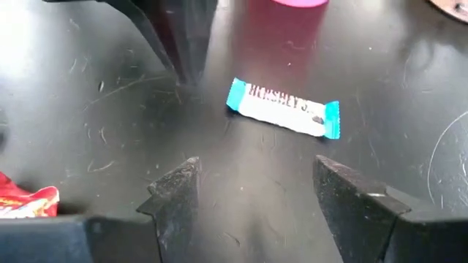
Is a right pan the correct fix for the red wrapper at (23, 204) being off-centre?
No
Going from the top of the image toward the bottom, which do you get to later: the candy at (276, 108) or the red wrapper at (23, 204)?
The red wrapper
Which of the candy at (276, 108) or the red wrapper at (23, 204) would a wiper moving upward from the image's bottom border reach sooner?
The red wrapper
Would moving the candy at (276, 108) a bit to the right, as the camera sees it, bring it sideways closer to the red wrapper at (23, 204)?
No
